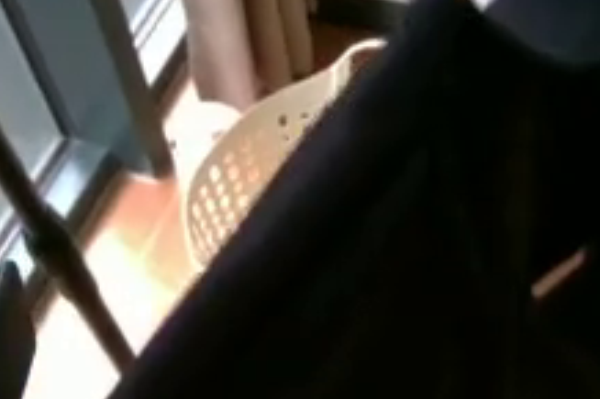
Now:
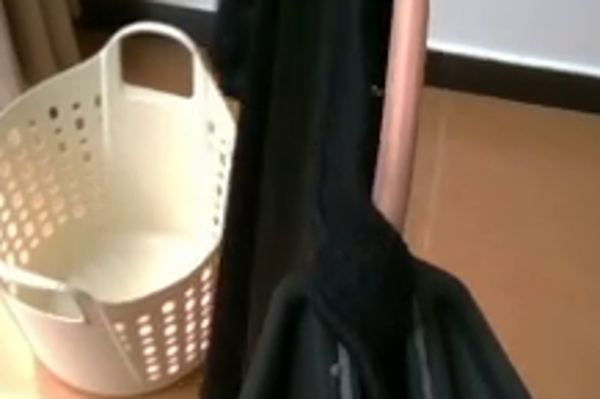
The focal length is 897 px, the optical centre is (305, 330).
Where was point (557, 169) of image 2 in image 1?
out of view
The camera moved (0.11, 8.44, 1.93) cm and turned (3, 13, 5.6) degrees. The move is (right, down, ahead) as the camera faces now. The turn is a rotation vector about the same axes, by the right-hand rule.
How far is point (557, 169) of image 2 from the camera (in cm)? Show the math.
In image 1: out of view, so can't triangulate
Depth ~ 158.9 cm
